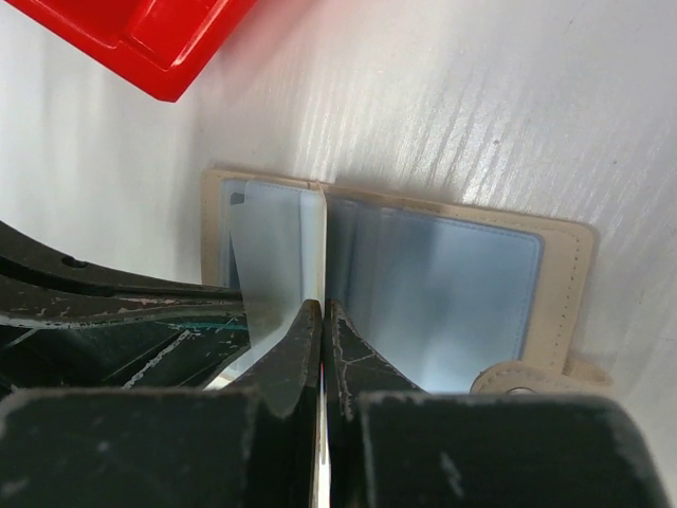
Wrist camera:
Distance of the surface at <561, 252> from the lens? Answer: approx. 137 millimetres
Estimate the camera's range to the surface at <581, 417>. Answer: approx. 33 millimetres
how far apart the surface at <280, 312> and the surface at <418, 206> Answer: approx. 70 millimetres
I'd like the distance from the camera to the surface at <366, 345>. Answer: approx. 102 millimetres
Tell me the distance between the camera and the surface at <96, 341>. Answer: approx. 160 millimetres
